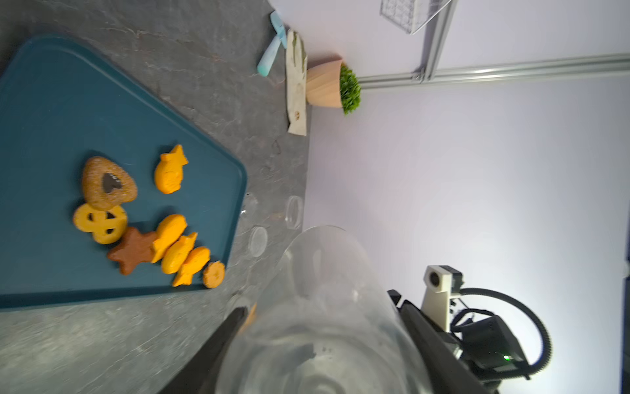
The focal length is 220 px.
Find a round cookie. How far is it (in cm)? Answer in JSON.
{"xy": [110, 187], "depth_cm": 22.6}
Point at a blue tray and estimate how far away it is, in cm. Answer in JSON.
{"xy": [77, 111], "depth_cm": 21.0}
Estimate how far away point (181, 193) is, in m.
0.319
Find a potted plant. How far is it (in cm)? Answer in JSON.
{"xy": [333, 88], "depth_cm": 66.7}
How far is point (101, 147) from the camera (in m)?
0.228
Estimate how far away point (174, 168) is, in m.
0.289
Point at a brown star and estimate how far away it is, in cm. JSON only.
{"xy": [132, 252], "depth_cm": 24.6}
